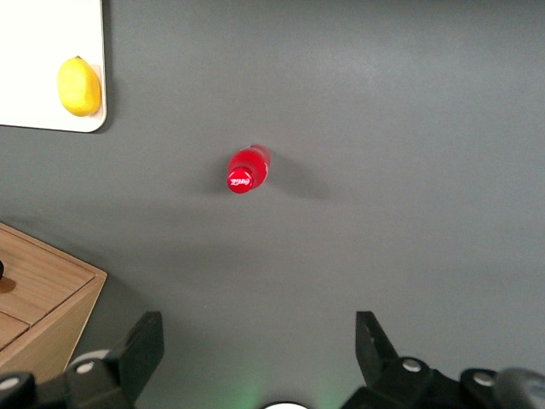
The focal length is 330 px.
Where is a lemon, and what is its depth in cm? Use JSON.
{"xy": [78, 84], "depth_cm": 46.6}
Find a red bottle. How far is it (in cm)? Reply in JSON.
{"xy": [244, 170], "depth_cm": 36.3}
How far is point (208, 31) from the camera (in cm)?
48.9
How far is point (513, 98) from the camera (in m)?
0.513
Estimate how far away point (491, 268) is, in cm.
59.0
